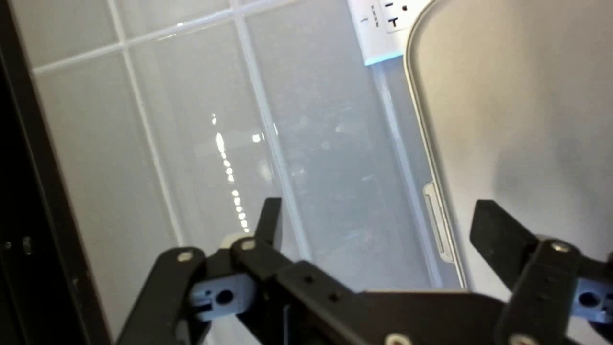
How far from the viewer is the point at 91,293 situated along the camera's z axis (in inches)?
12.30

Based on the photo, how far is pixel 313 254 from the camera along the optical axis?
12.31 inches

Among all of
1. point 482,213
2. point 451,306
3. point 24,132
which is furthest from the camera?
point 24,132

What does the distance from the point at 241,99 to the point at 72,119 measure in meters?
0.155

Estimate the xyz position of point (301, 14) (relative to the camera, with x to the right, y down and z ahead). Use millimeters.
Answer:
(-6, -140, 308)

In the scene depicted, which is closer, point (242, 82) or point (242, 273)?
point (242, 273)

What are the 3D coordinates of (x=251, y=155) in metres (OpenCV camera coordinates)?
(-0.051, -0.016, 0.312)

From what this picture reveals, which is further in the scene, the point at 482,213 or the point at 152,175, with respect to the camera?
the point at 152,175

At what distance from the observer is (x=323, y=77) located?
30.7 cm

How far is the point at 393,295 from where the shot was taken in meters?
0.093

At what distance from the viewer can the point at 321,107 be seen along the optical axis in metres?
0.308

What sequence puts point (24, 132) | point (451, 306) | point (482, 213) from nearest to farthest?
point (451, 306) → point (482, 213) → point (24, 132)

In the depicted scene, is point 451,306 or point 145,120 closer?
point 451,306

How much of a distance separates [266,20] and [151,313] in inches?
11.10

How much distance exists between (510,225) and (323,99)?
20.5 cm

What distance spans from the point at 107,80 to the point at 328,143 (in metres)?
0.207

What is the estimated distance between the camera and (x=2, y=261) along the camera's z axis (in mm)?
273

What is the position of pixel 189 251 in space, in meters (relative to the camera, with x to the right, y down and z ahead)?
(-0.037, 0.024, 0.109)

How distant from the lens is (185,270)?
10.0cm

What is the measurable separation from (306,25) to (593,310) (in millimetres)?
277

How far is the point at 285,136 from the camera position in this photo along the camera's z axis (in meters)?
0.310

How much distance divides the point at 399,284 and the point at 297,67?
212 mm

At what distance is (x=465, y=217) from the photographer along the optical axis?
7.99 inches
